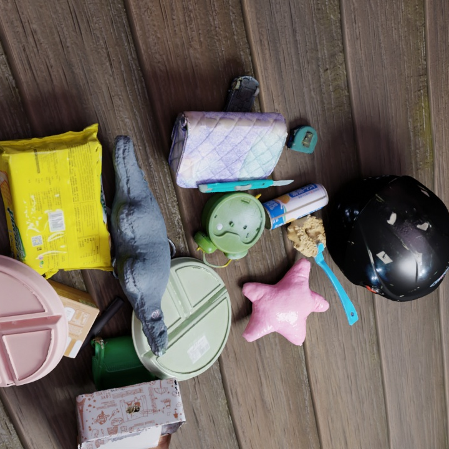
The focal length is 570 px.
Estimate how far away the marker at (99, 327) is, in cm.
103.0
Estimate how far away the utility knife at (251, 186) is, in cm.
102.2
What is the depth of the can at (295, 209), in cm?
112.0
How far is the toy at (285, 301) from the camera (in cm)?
117.1
